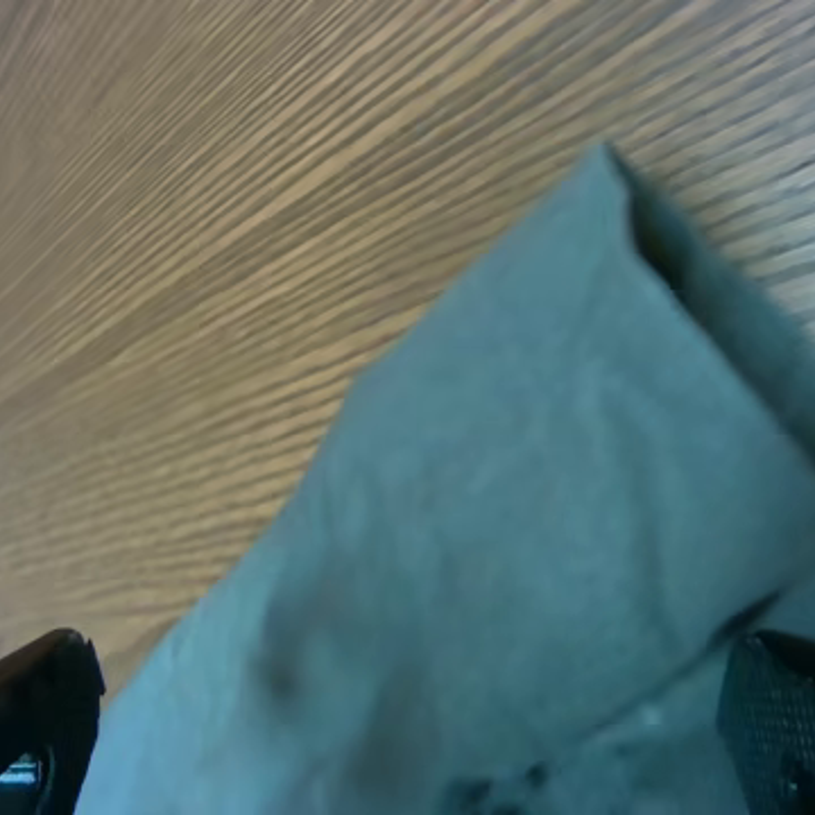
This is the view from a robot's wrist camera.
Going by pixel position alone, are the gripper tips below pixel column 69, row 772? no
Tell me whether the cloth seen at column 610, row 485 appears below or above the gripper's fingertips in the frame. above
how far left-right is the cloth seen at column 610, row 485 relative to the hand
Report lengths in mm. 30 mm right
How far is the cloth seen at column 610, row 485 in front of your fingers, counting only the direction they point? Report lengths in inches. about 1 in
